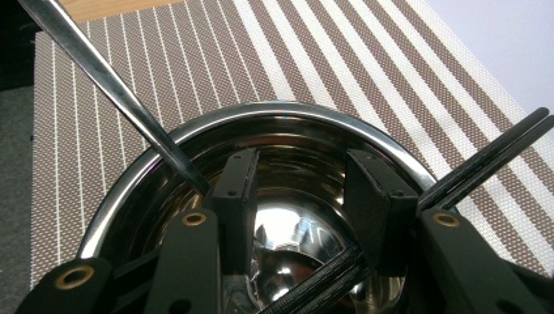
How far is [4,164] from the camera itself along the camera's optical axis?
903mm

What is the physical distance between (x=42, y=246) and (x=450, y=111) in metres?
0.253

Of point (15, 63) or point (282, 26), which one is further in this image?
point (15, 63)

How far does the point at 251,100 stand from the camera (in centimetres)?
19.0

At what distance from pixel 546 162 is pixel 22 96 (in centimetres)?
139.7

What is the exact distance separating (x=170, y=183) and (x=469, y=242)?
0.104m

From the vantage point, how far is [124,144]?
17.4 centimetres

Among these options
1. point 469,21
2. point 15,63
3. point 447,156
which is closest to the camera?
point 447,156

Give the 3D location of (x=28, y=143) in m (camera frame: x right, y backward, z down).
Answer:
(-0.830, -0.937, -0.046)

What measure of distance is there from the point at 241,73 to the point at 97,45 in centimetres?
11.3

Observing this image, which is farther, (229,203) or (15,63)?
(15,63)

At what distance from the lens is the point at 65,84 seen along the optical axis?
19.5 cm

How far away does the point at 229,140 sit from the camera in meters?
0.126

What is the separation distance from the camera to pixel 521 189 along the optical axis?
0.163m

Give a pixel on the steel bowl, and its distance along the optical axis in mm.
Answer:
[261, 131], 127 mm

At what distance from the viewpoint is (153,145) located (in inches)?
4.38

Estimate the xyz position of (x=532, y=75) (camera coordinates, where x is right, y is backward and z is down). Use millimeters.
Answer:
(182, -201, -59)

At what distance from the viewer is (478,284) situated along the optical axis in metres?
0.051
